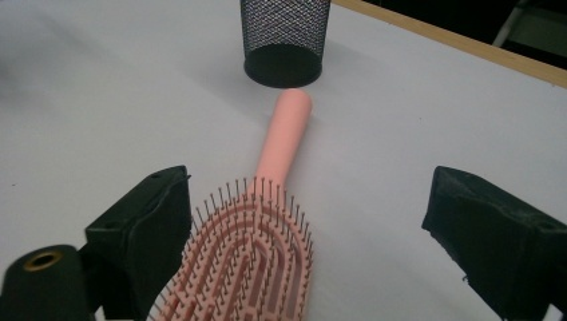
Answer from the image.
[INFO] camera proximity pixel (471,265) vs pixel (451,135): pixel (471,265)
[INFO] nearer of pixel (257,88) and pixel (301,209): pixel (301,209)
[INFO] viewer distance to pixel (310,226) (mm): 187
[INFO] pixel (281,166) or pixel (233,90) in front: pixel (281,166)
